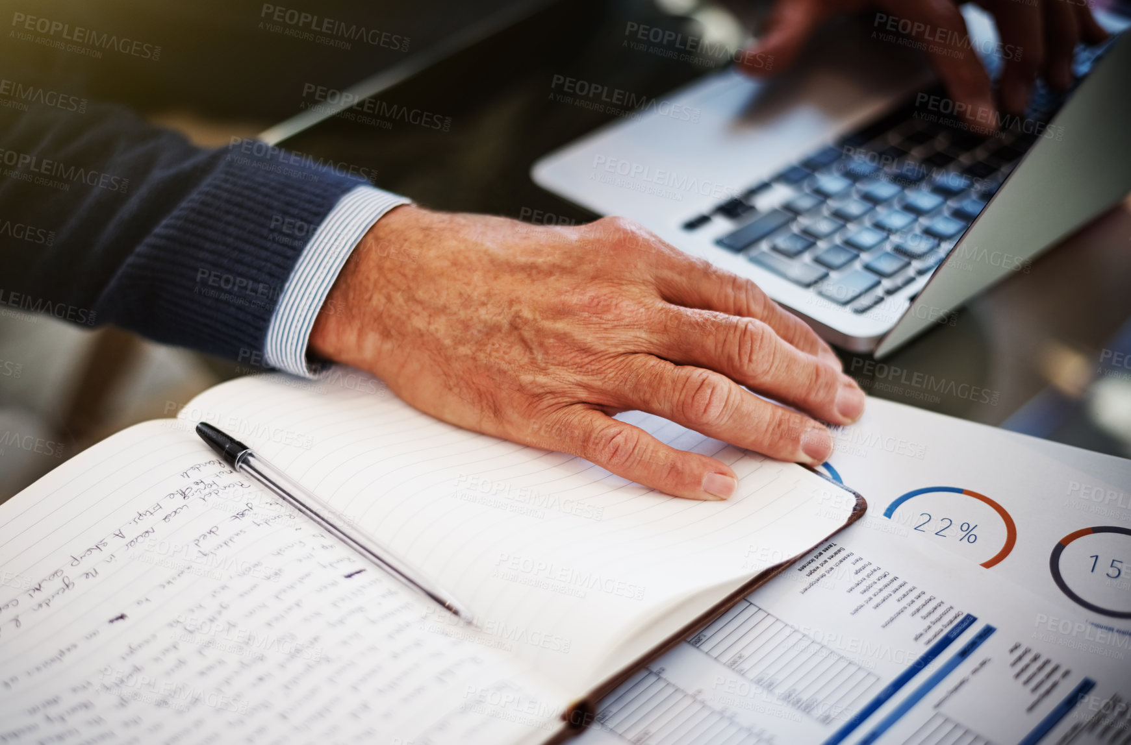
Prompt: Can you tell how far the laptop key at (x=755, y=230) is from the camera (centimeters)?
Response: 43.1 centimeters

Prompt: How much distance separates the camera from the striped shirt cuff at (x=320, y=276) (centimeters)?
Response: 39.6 centimeters

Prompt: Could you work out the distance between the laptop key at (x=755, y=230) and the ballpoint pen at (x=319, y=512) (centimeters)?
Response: 20.7 centimeters

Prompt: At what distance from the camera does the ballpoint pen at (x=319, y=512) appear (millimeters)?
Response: 334 millimeters

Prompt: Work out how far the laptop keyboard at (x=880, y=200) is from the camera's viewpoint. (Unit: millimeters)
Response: 445 millimeters

